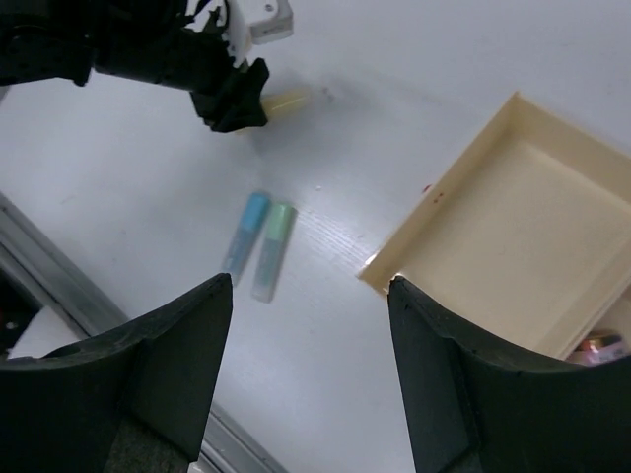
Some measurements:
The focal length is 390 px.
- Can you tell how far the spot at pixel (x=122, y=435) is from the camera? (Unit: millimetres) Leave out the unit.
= 71
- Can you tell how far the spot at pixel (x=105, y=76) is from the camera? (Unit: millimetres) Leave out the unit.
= 609
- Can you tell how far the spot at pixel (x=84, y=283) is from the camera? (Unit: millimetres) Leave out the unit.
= 543
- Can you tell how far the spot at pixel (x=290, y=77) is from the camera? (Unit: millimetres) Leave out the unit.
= 506
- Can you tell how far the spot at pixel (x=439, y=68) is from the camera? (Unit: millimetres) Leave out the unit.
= 448
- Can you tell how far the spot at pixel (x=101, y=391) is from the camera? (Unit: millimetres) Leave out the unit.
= 64
